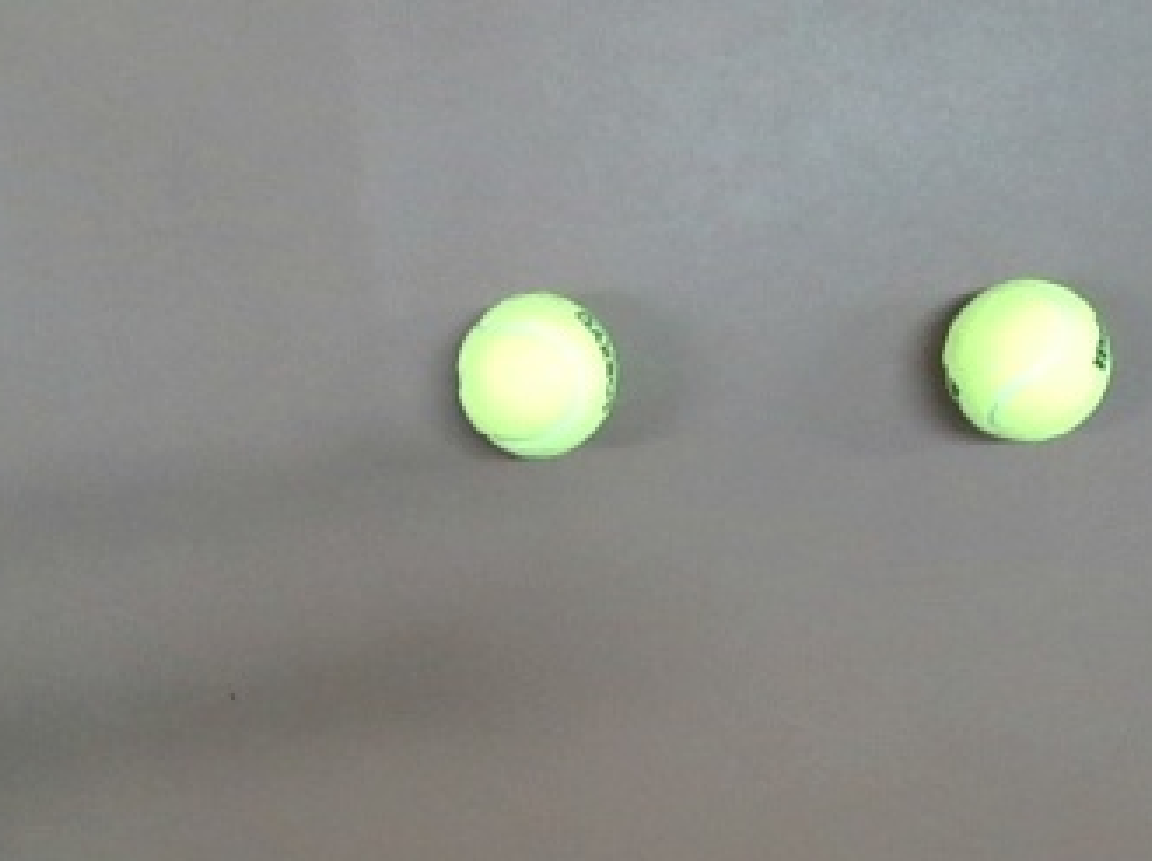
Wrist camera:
3 cm: is the yellow-green tennis ball located at (1024,351) wider than that?
[a] Yes [b] No

[a] Yes

Work out how far the yellow-green tennis ball located at (1024,351) is from the camera's viewpoint.
[a] 54.5 cm [b] 28.8 cm

[a] 54.5 cm

